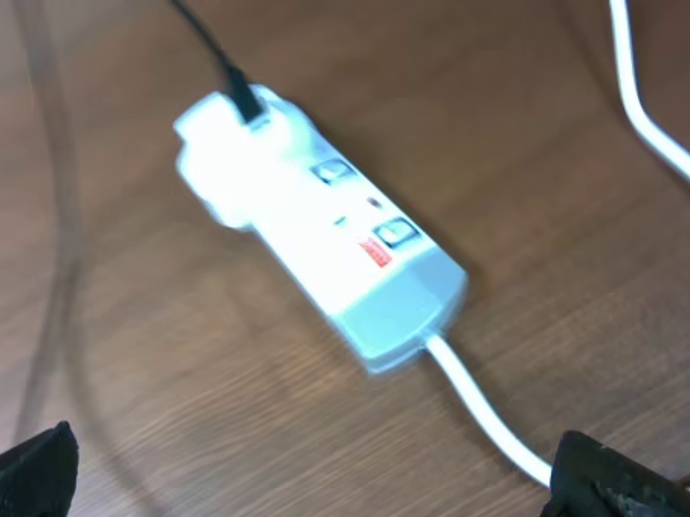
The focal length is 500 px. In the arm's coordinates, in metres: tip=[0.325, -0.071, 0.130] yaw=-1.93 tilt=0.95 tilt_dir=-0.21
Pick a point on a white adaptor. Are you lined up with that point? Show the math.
White adaptor: at (277, 183)
Going straight down, the gripper lands at: (380, 506)
Error right in the image: about -0.041 m
Error up in the image: about 0.148 m
Image right, in the arm's axes = (cos(yaw), sin(yaw)) = (cos(-1.93), sin(-1.93)) = (-0.352, -0.936)
Image up, in the arm's axes = (-sin(yaw), cos(yaw)) = (0.936, -0.352)
Move = error right * image right + error up * image up = -0.041 * (-0.352, -0.936) + 0.148 * (0.936, -0.352) = (0.153, -0.014) m
Target = tip + move = (0.325, -0.071) + (0.153, -0.014) = (0.478, -0.085) m
Length of the move = sqrt(0.153^2 + (-0.014)^2) = 0.154 m
Lined up (within 0.02 m)? 0.154 >= 0.02, so no
